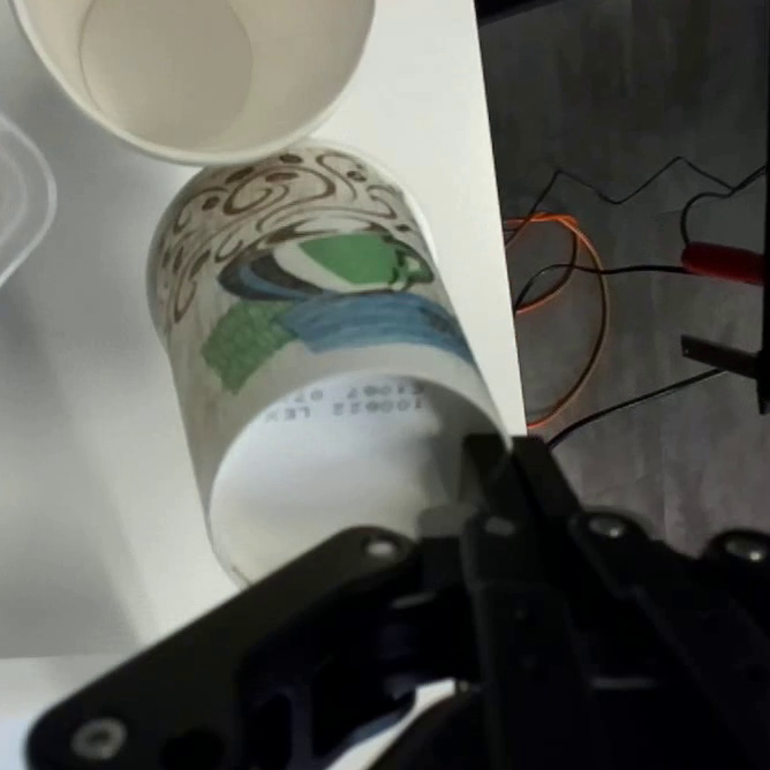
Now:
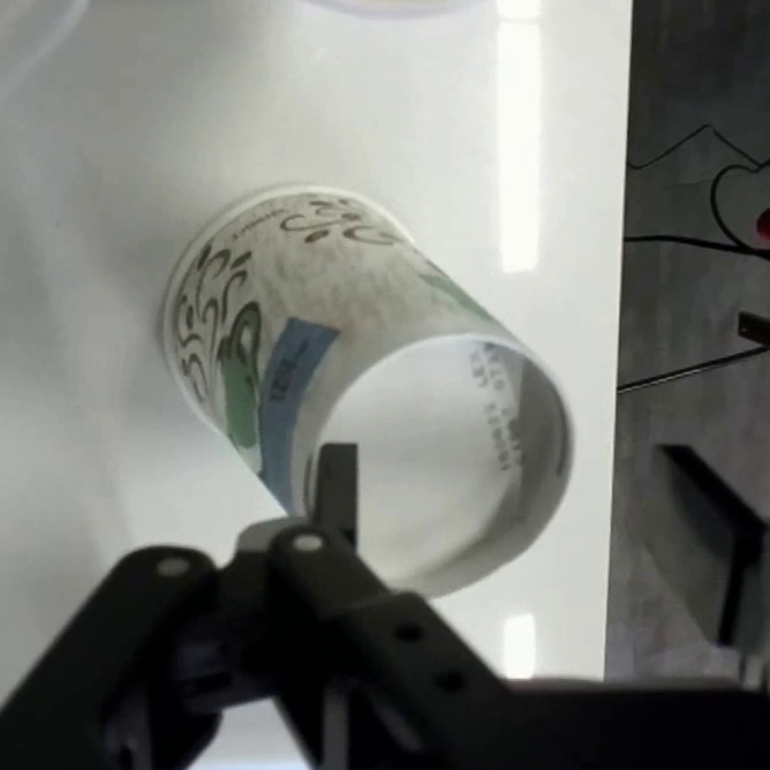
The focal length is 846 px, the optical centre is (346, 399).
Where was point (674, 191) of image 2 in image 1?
[659, 221]
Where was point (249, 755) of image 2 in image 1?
hidden
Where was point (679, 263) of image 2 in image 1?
[669, 289]
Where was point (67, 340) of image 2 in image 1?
[74, 420]
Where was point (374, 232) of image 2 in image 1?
hidden
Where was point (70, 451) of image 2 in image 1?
[84, 504]
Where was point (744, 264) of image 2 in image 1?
[734, 282]
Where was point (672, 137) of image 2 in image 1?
[647, 171]
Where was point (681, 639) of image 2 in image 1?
hidden
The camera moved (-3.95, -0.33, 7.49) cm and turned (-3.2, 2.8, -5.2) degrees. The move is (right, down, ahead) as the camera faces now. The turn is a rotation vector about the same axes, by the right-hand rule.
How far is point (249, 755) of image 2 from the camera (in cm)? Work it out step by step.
In image 1: hidden, so can't triangulate
Estimated depth ≈ 32.4 cm
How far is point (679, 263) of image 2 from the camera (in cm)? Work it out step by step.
In image 1: (669, 289)
Lens distortion: small
Corrected for the turn = (669, 289) rotated by (3.2, -2.8, 5.2) degrees = (635, 271)
Shift in x = 635 - 679 = -44 px
Pixels from centre = 635 - 346 = 289 px
Depth = (focal length * move right - pixels from centre * move ahead) / shift = (846 * (-3.95) - 289 * 7.49) / (-44) = (-3341.7 - 2164.61) / (-44) = -5506.31 / (-44) = 125.1 cm
